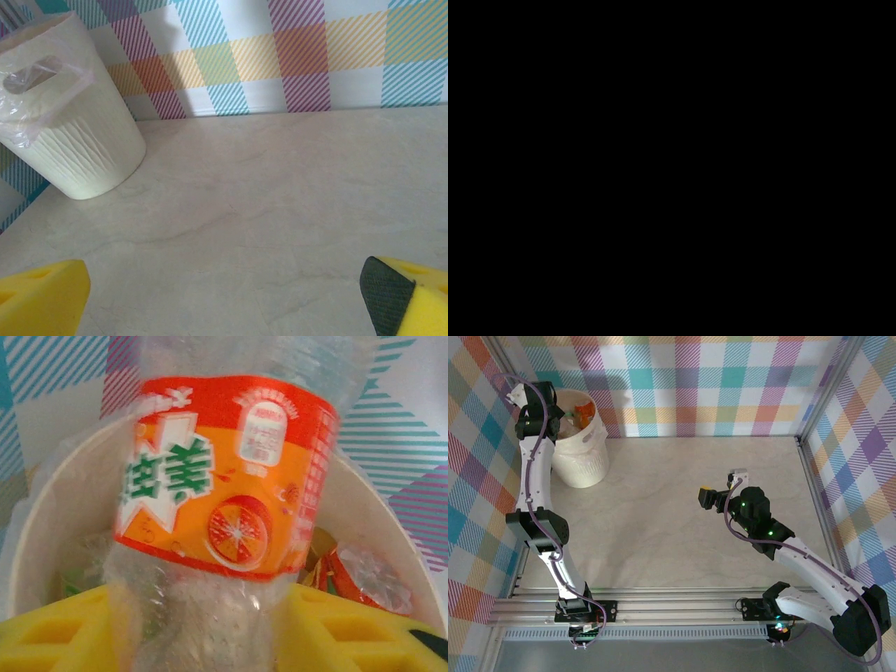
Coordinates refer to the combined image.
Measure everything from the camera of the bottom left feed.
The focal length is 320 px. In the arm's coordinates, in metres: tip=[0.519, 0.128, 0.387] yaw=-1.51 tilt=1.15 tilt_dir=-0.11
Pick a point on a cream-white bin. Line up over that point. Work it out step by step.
Cream-white bin: at (26, 527)
Where the gripper would land: (201, 599)
Error right in the image ≈ -0.063 m
Error up in the image ≈ 0.044 m
Image right, in the arm's axes = (cos(yaw), sin(yaw)) = (cos(-1.51), sin(-1.51)) = (0.061, -0.998)
Image up, in the arm's axes = (-sin(yaw), cos(yaw)) = (0.998, 0.061)
Move = error right · image right + error up · image up = -0.063 · (0.061, -0.998) + 0.044 · (0.998, 0.061) = (0.040, 0.066) m
Target = tip + move = (0.519, 0.128) + (0.040, 0.066) = (0.559, 0.194) m
Distance to move = √(0.040² + 0.066²) = 0.077 m
Already lined up (within 0.02 m)? 0.077 ≥ 0.02, so no
